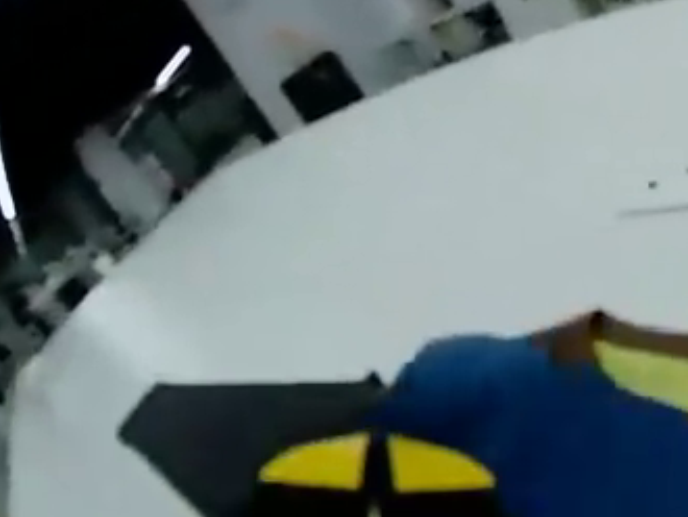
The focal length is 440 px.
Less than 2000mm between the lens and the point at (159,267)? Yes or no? Yes
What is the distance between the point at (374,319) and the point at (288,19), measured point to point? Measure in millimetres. Around 2558mm.
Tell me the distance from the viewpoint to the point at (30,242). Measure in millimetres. The camera is 4632mm from the point at (30,242).
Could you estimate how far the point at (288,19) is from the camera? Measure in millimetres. The camera is 2377mm from the point at (288,19).
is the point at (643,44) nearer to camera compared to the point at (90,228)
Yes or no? Yes
